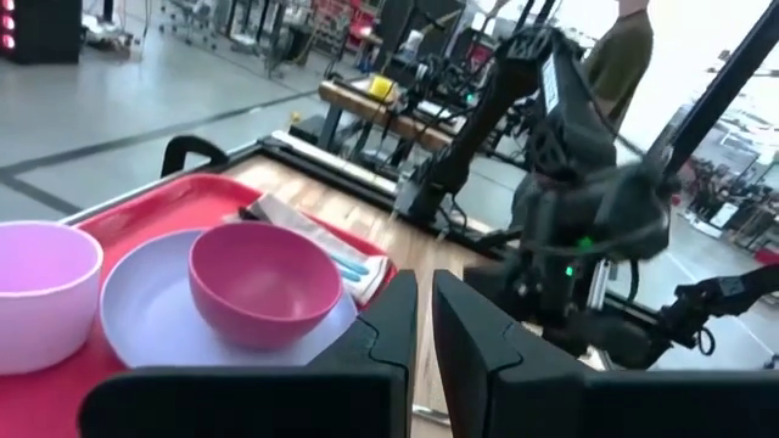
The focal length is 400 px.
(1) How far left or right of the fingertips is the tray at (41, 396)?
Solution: Approximately 276 mm to the left.
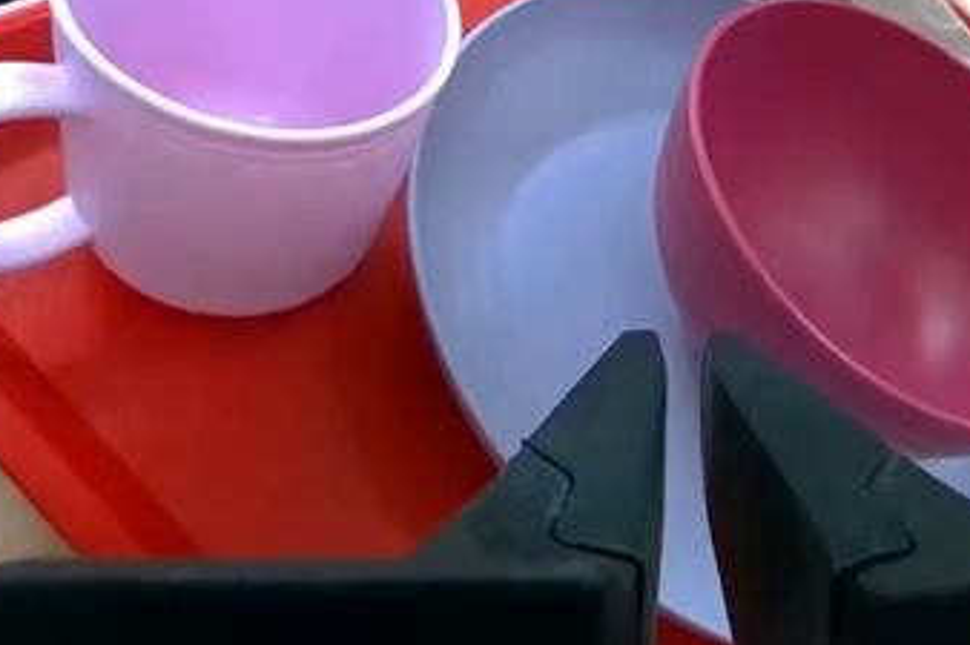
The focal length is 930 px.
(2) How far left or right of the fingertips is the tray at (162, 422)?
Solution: Approximately 123 mm to the left.
